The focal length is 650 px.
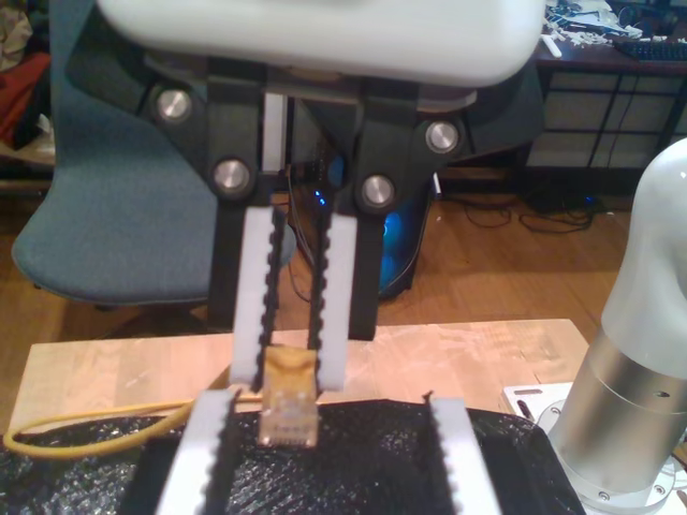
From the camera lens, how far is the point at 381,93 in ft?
0.441

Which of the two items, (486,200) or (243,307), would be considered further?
(486,200)

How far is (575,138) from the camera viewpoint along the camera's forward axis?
2354 millimetres

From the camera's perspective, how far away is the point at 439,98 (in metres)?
0.138

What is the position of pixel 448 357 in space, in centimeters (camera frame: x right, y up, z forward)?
(11.3, -10.4, 71.3)

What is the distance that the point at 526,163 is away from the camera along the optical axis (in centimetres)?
239.1

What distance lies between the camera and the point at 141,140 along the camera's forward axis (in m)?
1.425

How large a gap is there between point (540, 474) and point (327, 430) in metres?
0.168

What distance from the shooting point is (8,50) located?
149.8 centimetres

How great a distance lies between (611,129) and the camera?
7.699 feet

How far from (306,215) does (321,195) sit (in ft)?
0.617

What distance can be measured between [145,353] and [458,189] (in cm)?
194.1

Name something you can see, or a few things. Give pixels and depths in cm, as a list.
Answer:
- blue-grey office chair (119, 215): 132.3 cm
- cluttered desk (613, 48): 178.2 cm

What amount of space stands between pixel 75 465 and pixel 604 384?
0.407 m

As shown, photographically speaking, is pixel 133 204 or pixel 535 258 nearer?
pixel 133 204

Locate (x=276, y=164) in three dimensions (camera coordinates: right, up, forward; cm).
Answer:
(-23.9, 34.2, 228.7)

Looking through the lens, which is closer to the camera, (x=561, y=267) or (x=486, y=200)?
(x=561, y=267)

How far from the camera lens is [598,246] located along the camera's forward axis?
2.267 metres
